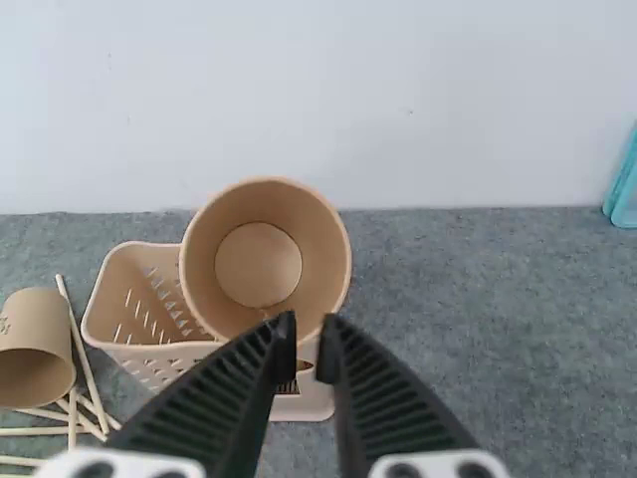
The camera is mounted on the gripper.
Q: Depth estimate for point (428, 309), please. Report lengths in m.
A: Around 0.426 m.
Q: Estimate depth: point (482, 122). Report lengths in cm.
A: Around 43.9 cm.
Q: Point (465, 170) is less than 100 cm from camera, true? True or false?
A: True.
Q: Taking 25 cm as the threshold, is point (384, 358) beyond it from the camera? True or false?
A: False.
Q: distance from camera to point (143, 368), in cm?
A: Around 28.5 cm.
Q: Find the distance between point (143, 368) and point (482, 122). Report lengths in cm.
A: Around 36.5 cm.
